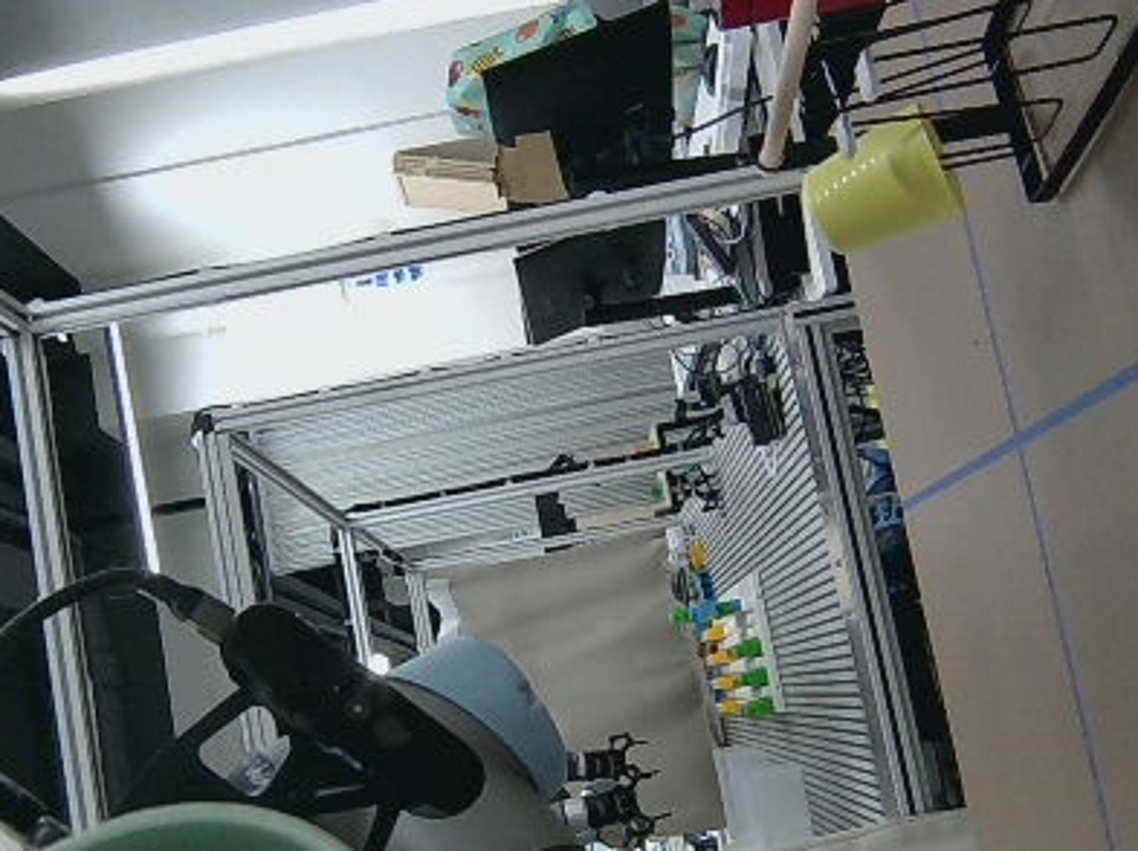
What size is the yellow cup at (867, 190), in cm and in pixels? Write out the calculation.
True size ≈ 8.0 cm
Opposite edges: (815, 214), (940, 159)
Apparent size = √((940 − 815)² + (214 − 159)²) = 137 px
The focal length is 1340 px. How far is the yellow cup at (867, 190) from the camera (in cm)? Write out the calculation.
Depth = focal length × true size / apparent size = 1340 × 8.0 / 137 = 78.2 cm
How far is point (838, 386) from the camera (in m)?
2.099
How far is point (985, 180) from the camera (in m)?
1.003
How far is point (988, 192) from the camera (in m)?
1.001
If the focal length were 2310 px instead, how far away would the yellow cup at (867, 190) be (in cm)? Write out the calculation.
Depth = focal length × true size / apparent size = 2310 × 8.0 / 137 = 134.9 cm
